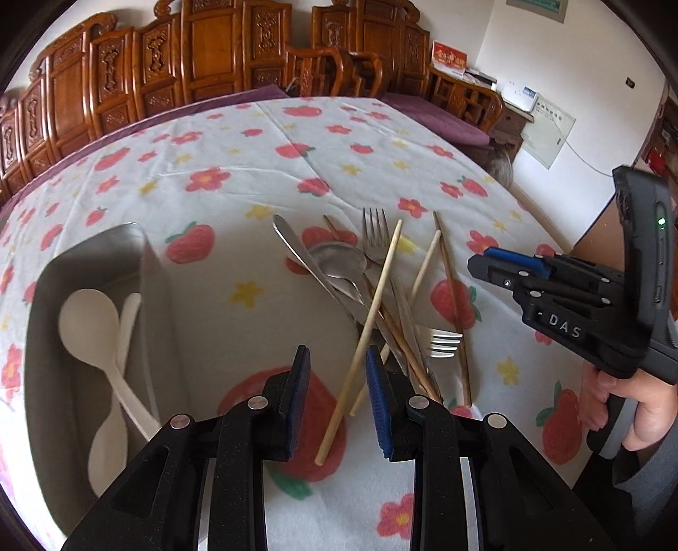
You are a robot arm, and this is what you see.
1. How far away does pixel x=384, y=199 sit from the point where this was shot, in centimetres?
27.6 cm.
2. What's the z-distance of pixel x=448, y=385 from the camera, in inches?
6.5 in.
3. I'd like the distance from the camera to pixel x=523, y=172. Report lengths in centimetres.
128.6 cm.
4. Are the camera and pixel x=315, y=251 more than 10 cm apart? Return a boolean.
True
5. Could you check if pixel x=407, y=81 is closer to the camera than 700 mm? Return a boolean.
False
